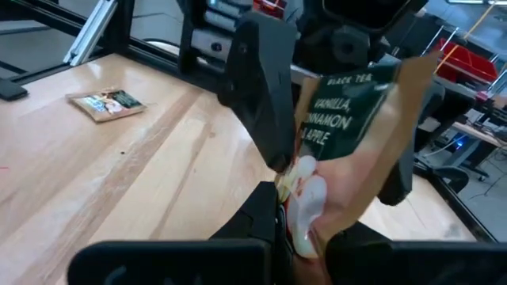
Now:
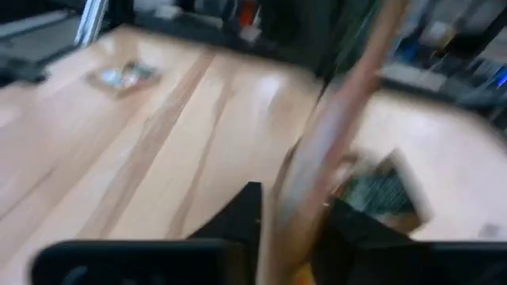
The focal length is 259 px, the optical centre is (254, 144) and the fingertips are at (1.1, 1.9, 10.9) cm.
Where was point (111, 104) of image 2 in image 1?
[89, 129]
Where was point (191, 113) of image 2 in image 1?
[170, 148]
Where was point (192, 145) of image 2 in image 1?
[166, 181]
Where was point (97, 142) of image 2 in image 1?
[69, 168]
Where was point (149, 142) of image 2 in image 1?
[123, 173]
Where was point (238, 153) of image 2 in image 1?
[211, 194]
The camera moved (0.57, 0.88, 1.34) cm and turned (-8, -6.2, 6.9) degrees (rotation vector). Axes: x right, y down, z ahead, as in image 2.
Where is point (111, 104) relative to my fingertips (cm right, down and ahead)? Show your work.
Same point in image 1: (89, 129)
Lens distortion: small
With the camera's turn undone = (89, 129) rotated by (8, 6.2, -6.9) degrees = (122, 112)
Disparity in x = 122 - 111 = 11 px
Pixels from centre = 122 - 254 = -132 px
Depth = (focal length * move right - pixels from centre * move ahead) / disparity = (259 * 0.57 - (-132) * 1.34) / 11 = (147.63 - (-176.88)) / 11 = 324.51 / 11 = 29.5 cm
Right of the camera ≈ -16.5 cm
Down from the camera ≈ -4.6 cm
Offset = (right, down, depth) - fingertips = (-16.5, -4.6, 29.5) - (1.1, 1.9, 10.9) = (-17.6, -6.5, 18.6) cm
If I closed now, would that point be between the fingertips? no
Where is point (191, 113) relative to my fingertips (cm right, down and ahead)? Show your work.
Same point in image 1: (170, 148)
Lens distortion: small
With the camera's turn undone = (170, 148) rotated by (8, 6.2, -6.9) degrees = (199, 120)
Disparity in x = 199 - 191 = 8 px, too small to triangulate
Depth ≈ 31.7 cm
Right of the camera = (x - centre x) * depth / focal length = (191 - 254) * 31.7 / 259 = -7.7 cm
Down from the camera = (y - centre y) * depth / focal length = (113 - 144) * 31.7 / 259 = -3.8 cm
Offset = (right, down, depth) - fingertips = (-7.7, -3.8, 31.7) - (1.1, 1.9, 10.9) = (-8.8, -5.7, 20.8) cm
If I closed now, would that point be between the fingertips? no
